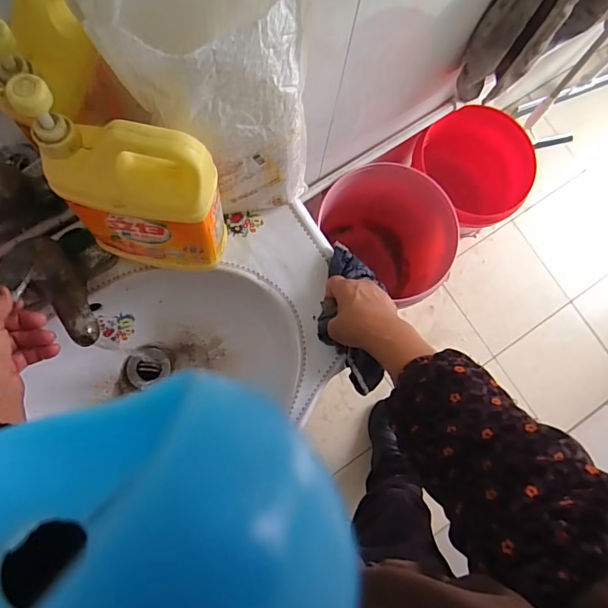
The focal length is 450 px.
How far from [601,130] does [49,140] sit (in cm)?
170.0

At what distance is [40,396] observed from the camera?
1.960 ft

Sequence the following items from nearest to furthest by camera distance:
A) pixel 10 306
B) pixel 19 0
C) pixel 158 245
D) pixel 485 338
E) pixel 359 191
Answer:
pixel 19 0
pixel 10 306
pixel 158 245
pixel 359 191
pixel 485 338

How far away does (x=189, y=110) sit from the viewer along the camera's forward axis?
382mm

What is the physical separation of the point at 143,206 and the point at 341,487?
997 mm

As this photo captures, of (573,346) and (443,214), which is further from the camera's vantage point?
(573,346)

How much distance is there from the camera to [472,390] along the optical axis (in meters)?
0.373

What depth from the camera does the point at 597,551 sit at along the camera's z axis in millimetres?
243

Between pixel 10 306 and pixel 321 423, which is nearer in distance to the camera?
pixel 10 306

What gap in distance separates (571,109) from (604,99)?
131mm

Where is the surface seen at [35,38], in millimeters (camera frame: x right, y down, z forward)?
(-232, -229, 398)

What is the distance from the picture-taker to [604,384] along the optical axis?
1.345 meters

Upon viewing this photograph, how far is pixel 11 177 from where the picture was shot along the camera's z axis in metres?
0.514

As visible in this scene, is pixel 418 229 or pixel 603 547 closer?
pixel 603 547

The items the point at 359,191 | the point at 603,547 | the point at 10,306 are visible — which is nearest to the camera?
the point at 603,547

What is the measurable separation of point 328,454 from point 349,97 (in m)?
0.891

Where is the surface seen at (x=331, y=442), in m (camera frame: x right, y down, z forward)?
(0.076, 0.381, 1.219)

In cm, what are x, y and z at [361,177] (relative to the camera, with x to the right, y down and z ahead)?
(13.8, -29.6, 106.6)

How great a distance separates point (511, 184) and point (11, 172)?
1.100 m

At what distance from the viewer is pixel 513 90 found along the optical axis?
145.1 centimetres

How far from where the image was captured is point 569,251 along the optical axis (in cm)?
153.4

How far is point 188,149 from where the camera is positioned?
1.223 ft

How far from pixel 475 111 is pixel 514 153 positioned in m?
0.148
